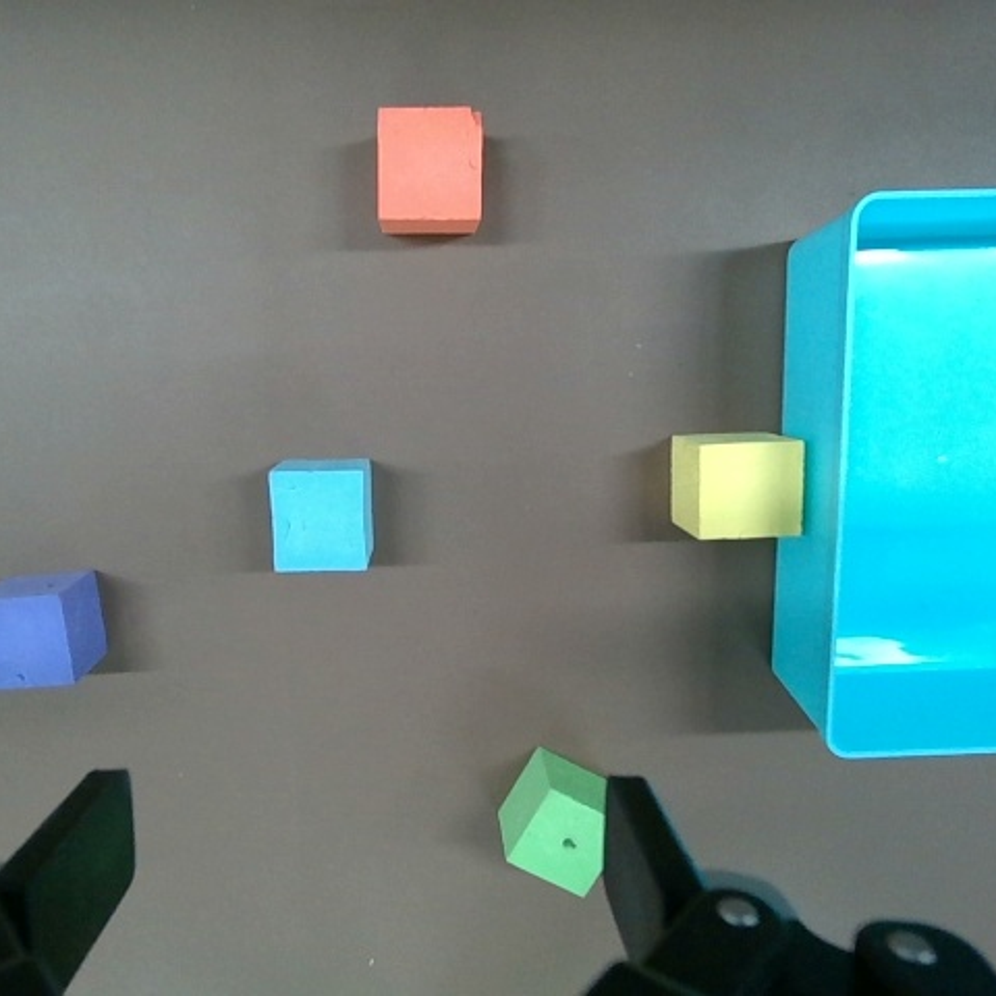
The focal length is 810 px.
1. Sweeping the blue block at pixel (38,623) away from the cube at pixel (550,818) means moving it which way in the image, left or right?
left
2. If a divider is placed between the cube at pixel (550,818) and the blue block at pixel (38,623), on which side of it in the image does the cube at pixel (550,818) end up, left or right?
right
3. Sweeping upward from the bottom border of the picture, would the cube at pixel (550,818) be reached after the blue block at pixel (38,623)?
no
